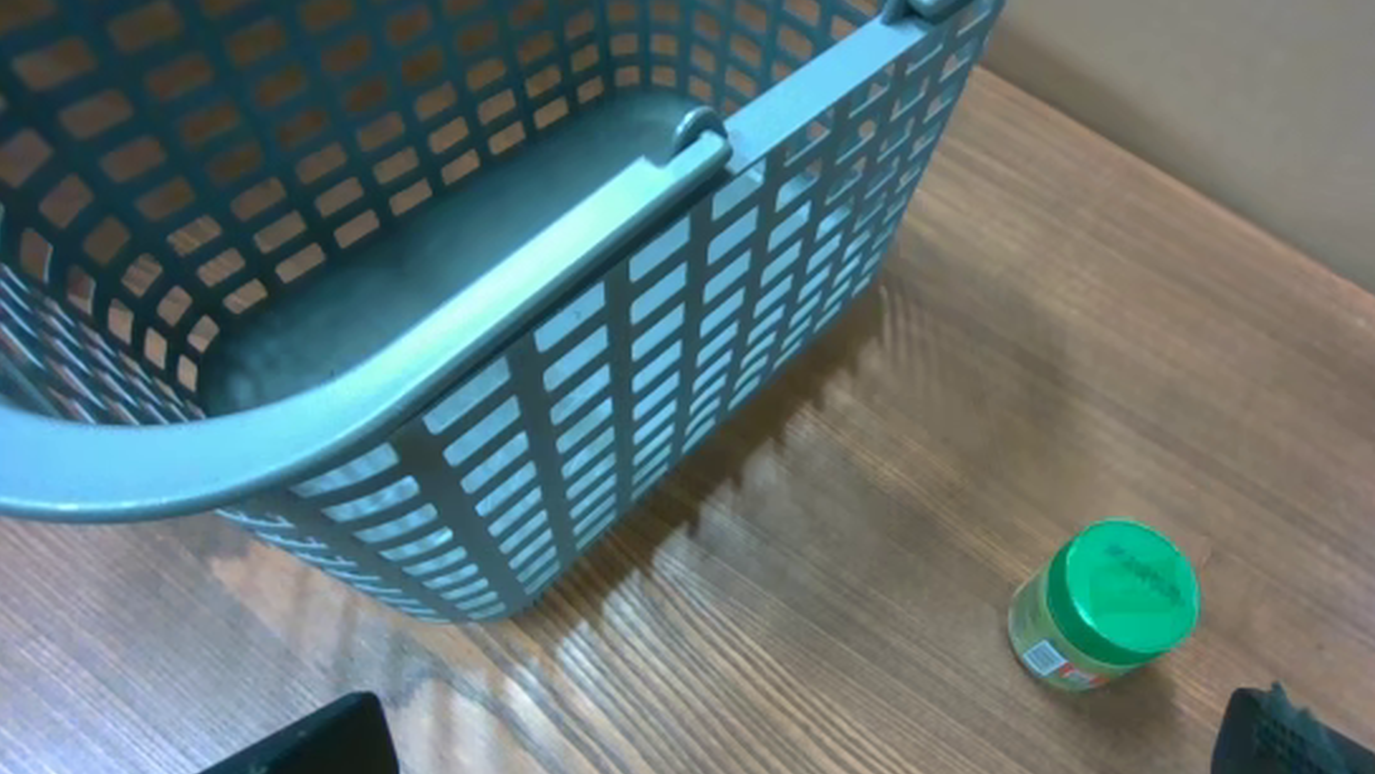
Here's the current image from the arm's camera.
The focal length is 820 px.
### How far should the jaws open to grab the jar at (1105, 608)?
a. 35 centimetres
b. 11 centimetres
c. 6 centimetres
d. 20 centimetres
c

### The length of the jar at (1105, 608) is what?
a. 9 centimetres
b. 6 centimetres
a

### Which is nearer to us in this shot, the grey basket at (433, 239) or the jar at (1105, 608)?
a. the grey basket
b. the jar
b

